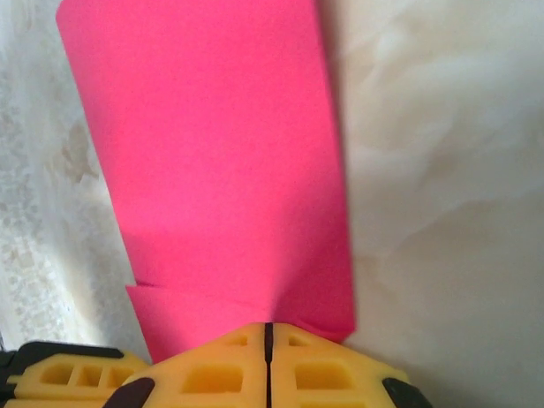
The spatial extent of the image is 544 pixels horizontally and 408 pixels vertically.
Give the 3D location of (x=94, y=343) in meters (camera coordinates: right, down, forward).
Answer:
(-0.111, 0.087, 0.213)

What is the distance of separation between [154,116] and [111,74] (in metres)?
0.03

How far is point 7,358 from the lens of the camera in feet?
0.43

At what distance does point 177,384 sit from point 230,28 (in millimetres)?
77

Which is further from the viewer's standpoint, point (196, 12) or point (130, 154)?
point (130, 154)

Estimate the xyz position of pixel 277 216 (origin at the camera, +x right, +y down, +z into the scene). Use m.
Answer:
(0.001, 0.003, 0.085)

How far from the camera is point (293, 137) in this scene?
0.252ft

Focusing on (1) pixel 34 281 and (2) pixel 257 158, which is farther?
(1) pixel 34 281

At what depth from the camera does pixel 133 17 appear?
0.11 m

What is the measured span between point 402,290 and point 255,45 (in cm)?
6.1

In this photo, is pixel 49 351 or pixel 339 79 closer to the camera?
pixel 339 79

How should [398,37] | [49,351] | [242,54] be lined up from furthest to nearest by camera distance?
[49,351]
[242,54]
[398,37]

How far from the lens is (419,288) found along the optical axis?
0.06 metres

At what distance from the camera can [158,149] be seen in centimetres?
11.4

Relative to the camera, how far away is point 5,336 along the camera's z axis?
20.59 inches

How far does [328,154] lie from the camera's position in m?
0.07

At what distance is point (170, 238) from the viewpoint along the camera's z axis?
0.12 metres

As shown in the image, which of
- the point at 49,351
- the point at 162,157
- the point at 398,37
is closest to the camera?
the point at 398,37

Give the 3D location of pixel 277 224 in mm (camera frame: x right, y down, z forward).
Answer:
(1, 5, 86)

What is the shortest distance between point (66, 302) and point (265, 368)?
0.23m

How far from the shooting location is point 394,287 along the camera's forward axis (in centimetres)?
6.8

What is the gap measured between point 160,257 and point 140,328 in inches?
1.84

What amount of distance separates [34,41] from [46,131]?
0.152ft
